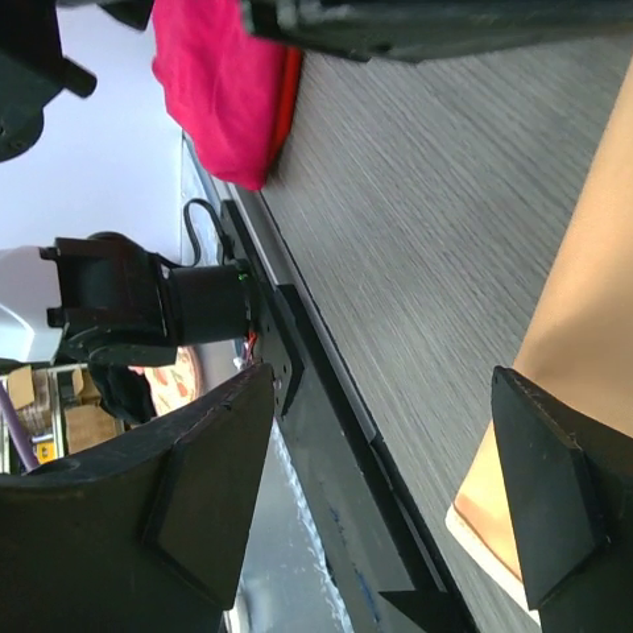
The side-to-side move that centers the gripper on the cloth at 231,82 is 4in to the left.
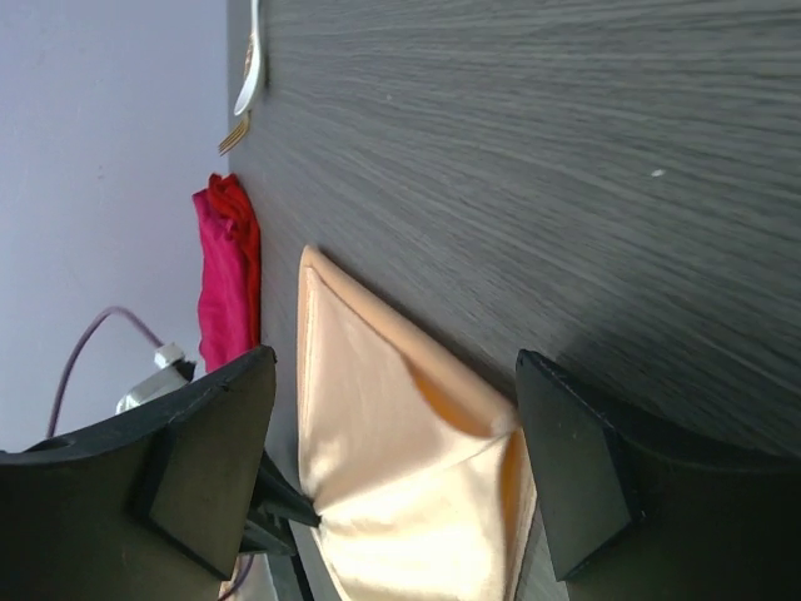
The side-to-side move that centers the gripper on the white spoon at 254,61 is 5in to the left.
